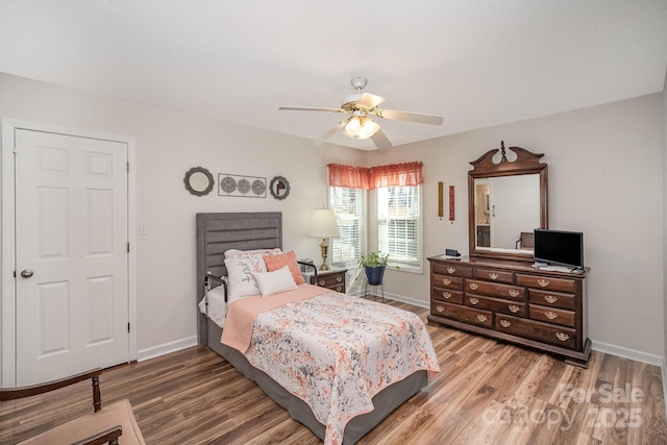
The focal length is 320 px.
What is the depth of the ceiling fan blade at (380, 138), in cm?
272.5
